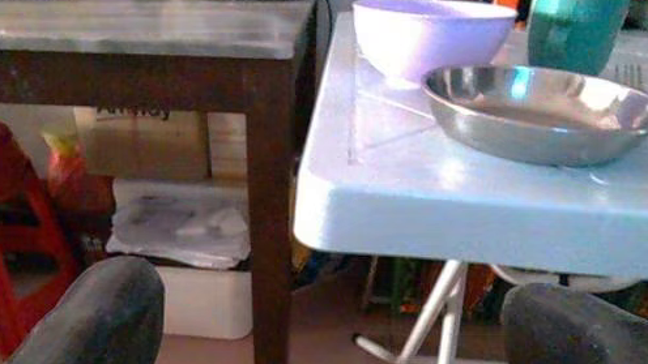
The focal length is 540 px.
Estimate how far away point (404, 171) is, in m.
0.318
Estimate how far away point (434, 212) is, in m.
0.296
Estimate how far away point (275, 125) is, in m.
0.742
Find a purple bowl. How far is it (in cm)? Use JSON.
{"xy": [406, 37], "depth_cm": 44.0}
